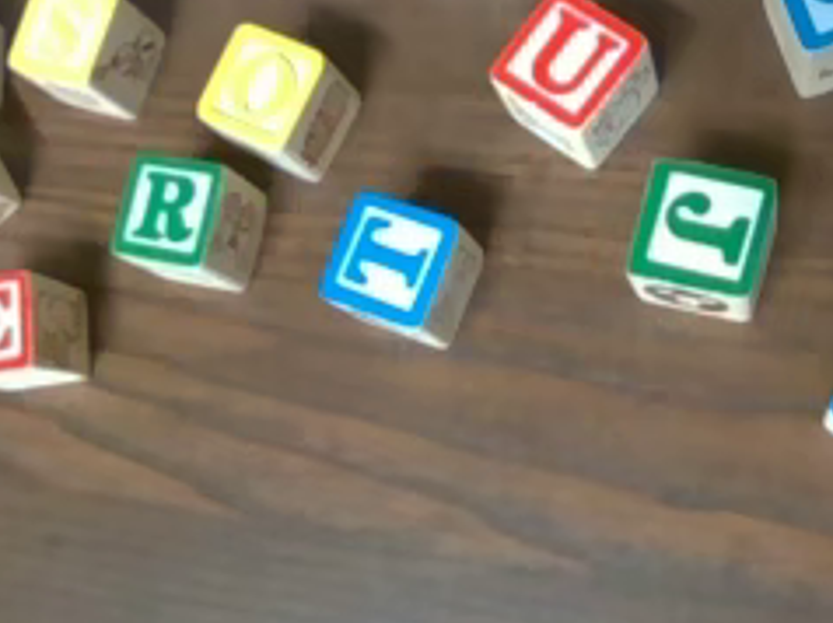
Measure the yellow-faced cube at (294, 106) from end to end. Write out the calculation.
Physical span ≈ 4.0 cm
Endpoints: (217, 68), (345, 132)
Apparent span = √((345 − 217)² + (132 − 68)²) = 143 px
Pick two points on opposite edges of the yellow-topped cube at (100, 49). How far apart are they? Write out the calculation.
Physical span ≈ 4.2 cm
Endpoints: (23, 24), (159, 69)
Apparent span = √((159 − 23)² + (69 − 24)²) = 143 px
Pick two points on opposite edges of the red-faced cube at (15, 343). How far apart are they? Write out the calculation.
Physical span ≈ 3.3 cm
Endpoints: (15, 271), (15, 386)
Apparent span = 386 − 271 = 115 px
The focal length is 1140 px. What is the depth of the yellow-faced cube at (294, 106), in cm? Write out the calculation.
Distance = focal length × physical span ÷ apparent span = 1140 × 4.0 ÷ 143 = 31.9 cm
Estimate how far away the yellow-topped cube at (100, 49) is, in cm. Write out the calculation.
Distance = focal length × physical span ÷ apparent span = 1140 × 4.2 ÷ 143 = 33.5 cm
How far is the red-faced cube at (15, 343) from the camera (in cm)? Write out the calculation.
Distance = focal length × physical span ÷ apparent span = 1140 × 3.3 ÷ 115 = 32.7 cm
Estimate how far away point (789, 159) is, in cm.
29.5
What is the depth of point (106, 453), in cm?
34.5
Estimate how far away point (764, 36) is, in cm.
30.1
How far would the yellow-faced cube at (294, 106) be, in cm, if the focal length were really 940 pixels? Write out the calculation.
Distance = focal length × physical span ÷ apparent span = 940 × 4.0 ÷ 143 = 26.3 cm
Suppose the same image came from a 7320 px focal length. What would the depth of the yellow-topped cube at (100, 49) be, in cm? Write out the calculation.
Distance = focal length × physical span ÷ apparent span = 7320 × 4.2 ÷ 143 = 215.0 cm
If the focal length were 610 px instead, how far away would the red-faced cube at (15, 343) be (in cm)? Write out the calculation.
Distance = focal length × physical span ÷ apparent span = 610 × 3.3 ÷ 115 = 17.5 cm
